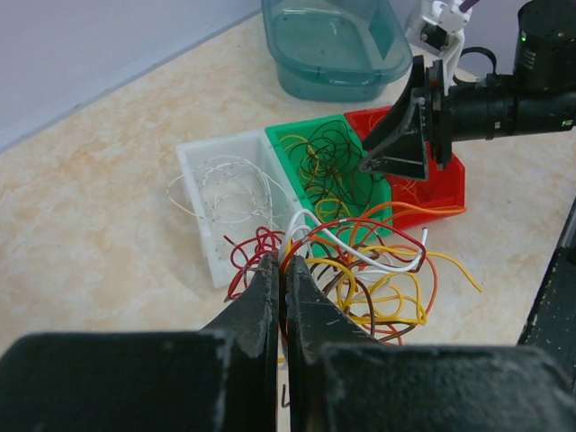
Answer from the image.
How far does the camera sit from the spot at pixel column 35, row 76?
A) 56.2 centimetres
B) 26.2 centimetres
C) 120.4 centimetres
A) 56.2 centimetres
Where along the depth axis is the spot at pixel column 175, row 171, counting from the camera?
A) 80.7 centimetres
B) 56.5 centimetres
B) 56.5 centimetres
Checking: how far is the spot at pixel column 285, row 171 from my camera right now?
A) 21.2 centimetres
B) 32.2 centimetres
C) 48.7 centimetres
C) 48.7 centimetres
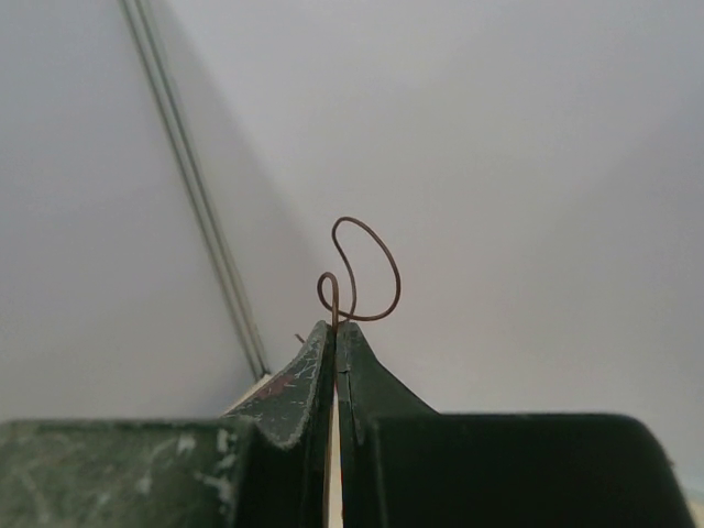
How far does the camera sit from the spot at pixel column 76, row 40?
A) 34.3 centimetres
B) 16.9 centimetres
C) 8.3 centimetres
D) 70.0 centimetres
D) 70.0 centimetres
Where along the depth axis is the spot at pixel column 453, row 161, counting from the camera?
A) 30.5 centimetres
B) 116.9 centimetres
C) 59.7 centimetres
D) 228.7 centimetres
C) 59.7 centimetres
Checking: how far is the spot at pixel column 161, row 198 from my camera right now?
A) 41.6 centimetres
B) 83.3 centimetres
B) 83.3 centimetres
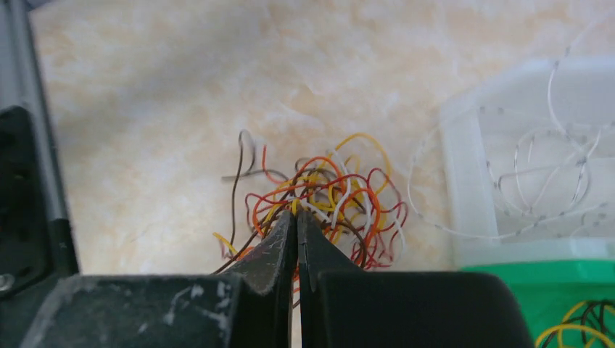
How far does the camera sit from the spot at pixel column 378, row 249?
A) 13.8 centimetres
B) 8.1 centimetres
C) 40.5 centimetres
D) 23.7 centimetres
D) 23.7 centimetres
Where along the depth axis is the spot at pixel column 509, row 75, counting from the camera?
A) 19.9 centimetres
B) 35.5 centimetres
A) 19.9 centimetres
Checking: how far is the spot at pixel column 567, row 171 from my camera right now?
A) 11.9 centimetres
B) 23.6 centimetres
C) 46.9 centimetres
B) 23.6 centimetres
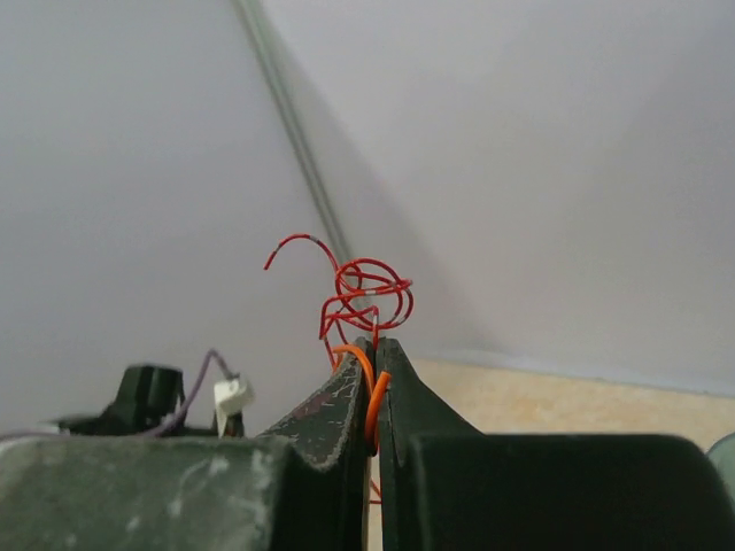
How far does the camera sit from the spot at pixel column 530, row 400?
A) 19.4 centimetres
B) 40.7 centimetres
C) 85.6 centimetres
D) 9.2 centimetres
C) 85.6 centimetres
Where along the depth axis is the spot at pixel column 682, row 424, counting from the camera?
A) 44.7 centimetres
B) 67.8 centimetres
B) 67.8 centimetres
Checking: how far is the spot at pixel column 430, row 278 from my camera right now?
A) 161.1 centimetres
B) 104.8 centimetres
B) 104.8 centimetres
